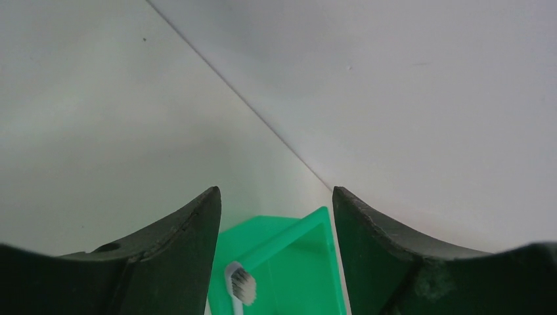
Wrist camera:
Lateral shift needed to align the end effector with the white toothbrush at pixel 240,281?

19 millimeters to the left

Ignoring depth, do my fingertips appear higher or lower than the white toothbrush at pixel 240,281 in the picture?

higher

